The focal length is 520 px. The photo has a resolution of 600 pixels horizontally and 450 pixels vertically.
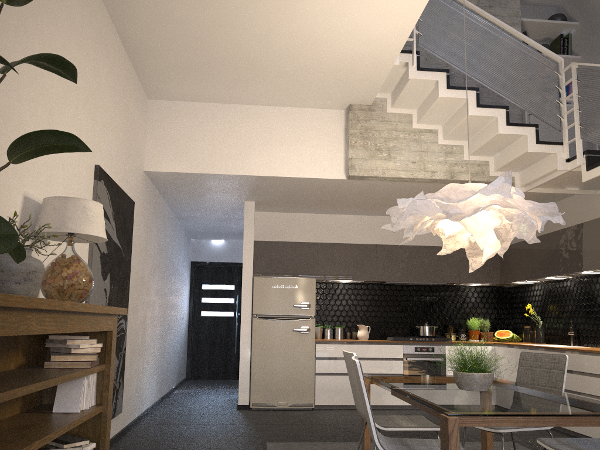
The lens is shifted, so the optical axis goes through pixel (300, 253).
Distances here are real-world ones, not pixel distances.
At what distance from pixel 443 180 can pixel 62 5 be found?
410 centimetres

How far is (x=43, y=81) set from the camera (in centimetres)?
295

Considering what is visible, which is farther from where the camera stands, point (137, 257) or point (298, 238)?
point (298, 238)

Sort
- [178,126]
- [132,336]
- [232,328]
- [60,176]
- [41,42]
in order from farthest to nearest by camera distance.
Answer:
[232,328] → [178,126] → [132,336] → [60,176] → [41,42]

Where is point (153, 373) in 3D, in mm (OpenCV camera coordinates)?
(-1859, 1520, 6571)

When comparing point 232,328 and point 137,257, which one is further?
point 232,328

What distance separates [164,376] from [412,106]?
495 cm

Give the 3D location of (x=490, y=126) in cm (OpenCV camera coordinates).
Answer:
(195, -130, 529)

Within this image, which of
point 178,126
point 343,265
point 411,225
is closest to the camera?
point 411,225

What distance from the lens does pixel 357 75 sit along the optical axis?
16.9 feet

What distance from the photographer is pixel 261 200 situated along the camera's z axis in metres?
6.95

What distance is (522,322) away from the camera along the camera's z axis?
24.5 ft

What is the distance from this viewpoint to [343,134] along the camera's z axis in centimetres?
594

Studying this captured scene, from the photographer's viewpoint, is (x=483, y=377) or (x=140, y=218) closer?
(x=483, y=377)

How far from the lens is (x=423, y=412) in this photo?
666 cm

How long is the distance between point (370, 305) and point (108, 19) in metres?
5.04

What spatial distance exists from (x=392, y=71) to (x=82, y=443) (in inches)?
174

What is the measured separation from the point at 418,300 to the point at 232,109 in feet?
12.7

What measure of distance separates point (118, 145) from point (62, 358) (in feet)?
8.10

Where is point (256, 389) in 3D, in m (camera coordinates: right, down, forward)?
(-0.56, 1.74, 6.62)

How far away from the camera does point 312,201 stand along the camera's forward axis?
22.9 ft

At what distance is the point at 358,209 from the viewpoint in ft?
24.2

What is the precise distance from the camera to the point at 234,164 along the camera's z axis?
18.9ft
